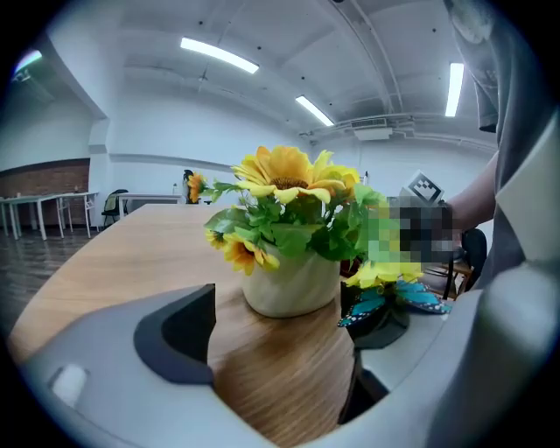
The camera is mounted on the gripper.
Query: Looking at this photo, what's the depth of point (368, 120) (m)?
Result: About 2.28 m
Query: Is the distance from the camera to point (205, 151) greater than the distance to point (229, 164)? (yes/no)
Result: No
Query: What distance separates point (296, 115) from the camera (m)?
Result: About 3.16 m
